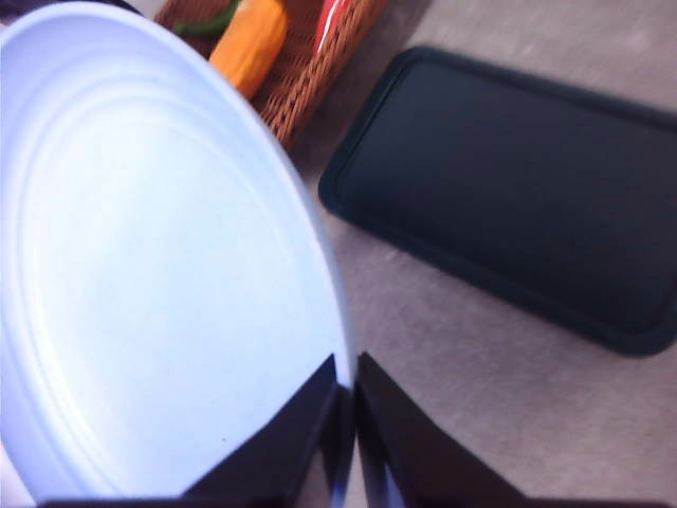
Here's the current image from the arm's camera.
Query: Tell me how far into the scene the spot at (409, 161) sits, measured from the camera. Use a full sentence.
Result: The image puts the spot at (409, 161) at a depth of 37.7 centimeters.
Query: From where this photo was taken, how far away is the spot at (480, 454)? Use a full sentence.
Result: In this image, the depth of the spot at (480, 454) is roughly 29.9 centimeters.
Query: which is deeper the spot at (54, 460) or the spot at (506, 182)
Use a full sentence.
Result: Of the spot at (54, 460) and the spot at (506, 182), the one farther from the camera is the spot at (506, 182).
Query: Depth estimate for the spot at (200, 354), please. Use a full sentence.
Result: The distance between the lens and the spot at (200, 354) is 16.5 centimeters.
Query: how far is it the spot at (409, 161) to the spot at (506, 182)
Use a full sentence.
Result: The spot at (506, 182) lies at a distance from the spot at (409, 161) of about 7.6 centimeters.
